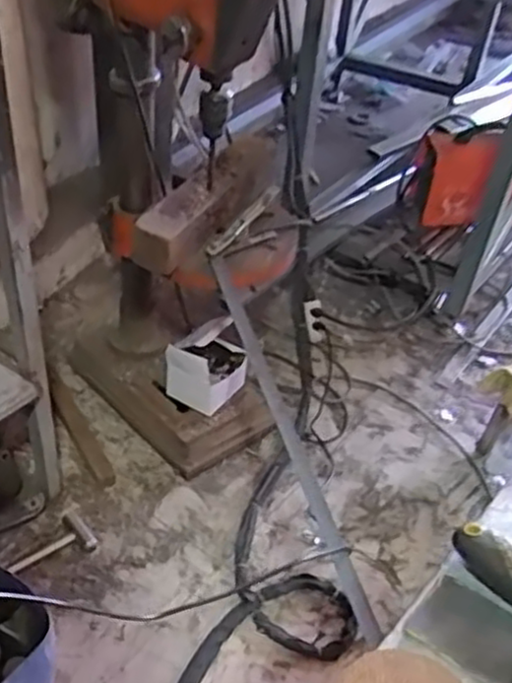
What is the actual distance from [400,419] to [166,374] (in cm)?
63.8

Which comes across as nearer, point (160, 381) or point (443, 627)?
point (443, 627)

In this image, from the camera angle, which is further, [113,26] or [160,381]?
[160,381]

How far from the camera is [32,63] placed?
6.929 feet

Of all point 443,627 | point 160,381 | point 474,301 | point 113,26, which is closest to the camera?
point 443,627

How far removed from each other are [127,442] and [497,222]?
3.772ft

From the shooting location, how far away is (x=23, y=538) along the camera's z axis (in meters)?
1.55

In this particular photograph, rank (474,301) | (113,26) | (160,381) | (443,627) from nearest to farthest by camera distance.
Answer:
(443,627), (113,26), (160,381), (474,301)

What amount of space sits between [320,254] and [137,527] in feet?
3.83

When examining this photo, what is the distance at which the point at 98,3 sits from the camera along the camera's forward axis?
4.726ft

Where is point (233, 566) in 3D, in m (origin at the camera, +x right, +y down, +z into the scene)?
(-0.048, 0.487, 1.540)

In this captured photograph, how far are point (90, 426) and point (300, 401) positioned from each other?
0.57 m

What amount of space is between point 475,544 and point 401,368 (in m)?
1.65

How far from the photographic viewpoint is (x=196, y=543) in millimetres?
1580

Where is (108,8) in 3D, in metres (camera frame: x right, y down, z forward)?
(-0.276, -0.586, 1.411)

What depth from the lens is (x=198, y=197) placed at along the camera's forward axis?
149.6cm

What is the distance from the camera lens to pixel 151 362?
71.30 inches

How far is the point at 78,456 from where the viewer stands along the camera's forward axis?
173.2cm

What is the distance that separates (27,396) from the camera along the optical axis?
1304 mm

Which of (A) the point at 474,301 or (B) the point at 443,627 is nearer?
(B) the point at 443,627

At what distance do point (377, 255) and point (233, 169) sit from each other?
2.422ft

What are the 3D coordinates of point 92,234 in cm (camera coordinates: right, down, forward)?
(-55.1, -34.4, 245.5)

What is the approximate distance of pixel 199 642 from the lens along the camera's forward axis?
1383 millimetres
